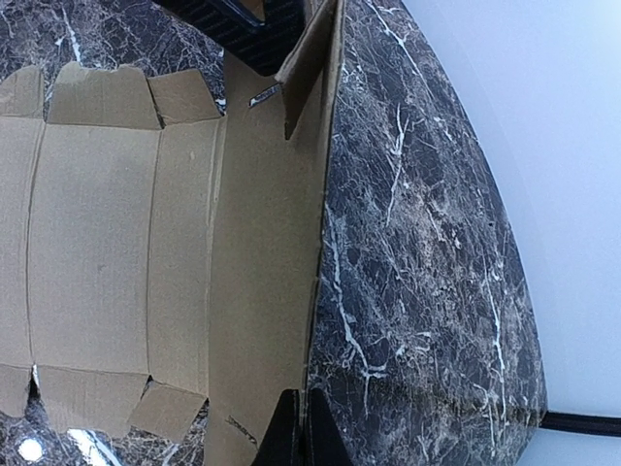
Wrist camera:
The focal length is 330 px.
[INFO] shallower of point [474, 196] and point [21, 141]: point [21, 141]
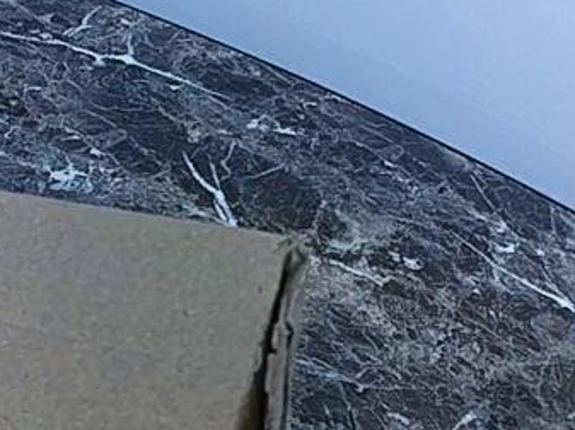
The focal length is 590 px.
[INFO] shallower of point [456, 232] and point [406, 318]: point [406, 318]
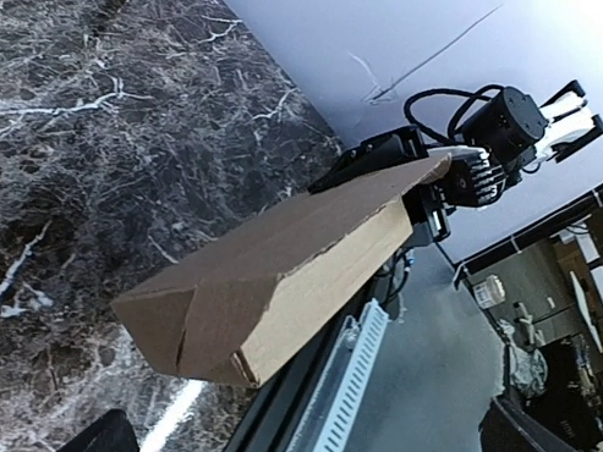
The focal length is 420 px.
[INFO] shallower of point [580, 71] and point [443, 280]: point [580, 71]
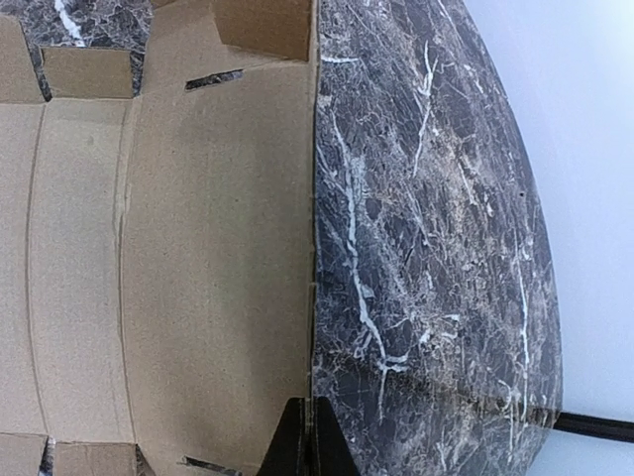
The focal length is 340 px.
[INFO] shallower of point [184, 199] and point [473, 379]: point [184, 199]
